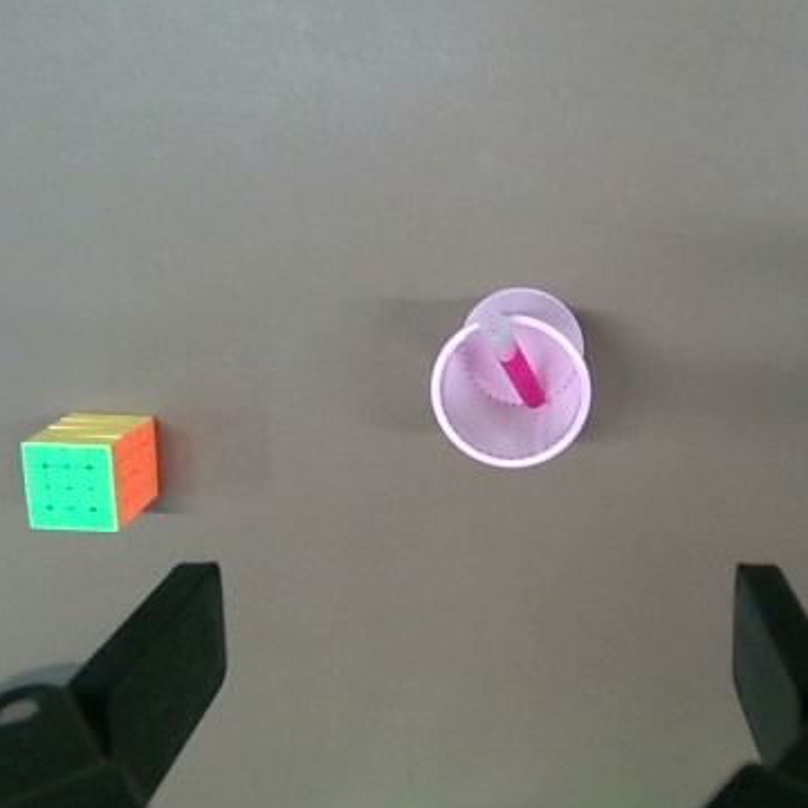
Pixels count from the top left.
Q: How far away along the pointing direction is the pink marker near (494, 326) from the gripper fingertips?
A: 31.5 cm
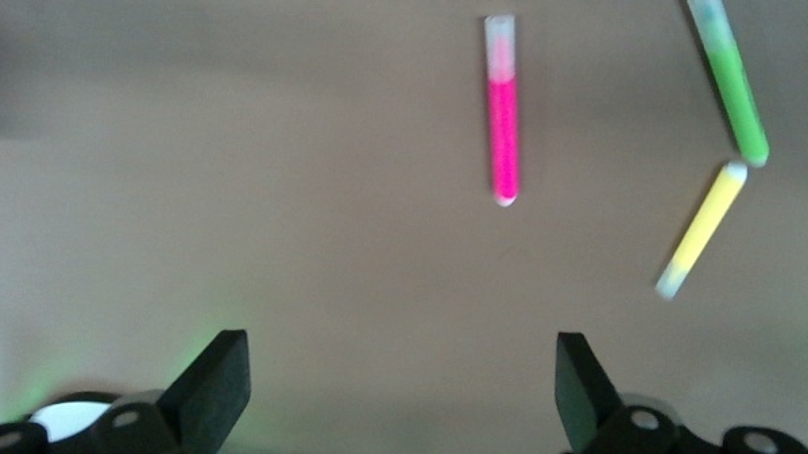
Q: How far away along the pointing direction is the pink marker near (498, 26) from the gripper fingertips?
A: 13.2 cm
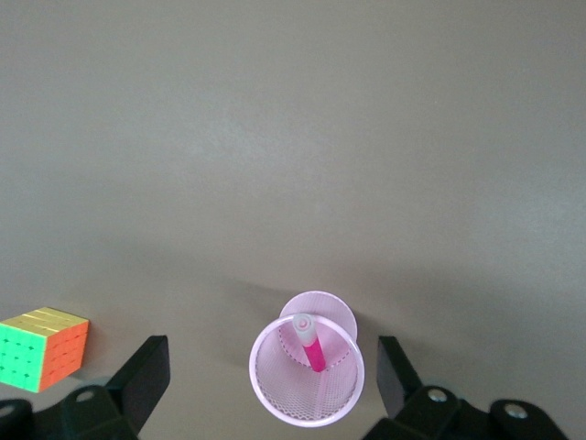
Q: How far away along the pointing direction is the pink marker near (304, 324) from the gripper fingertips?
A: 9.5 cm
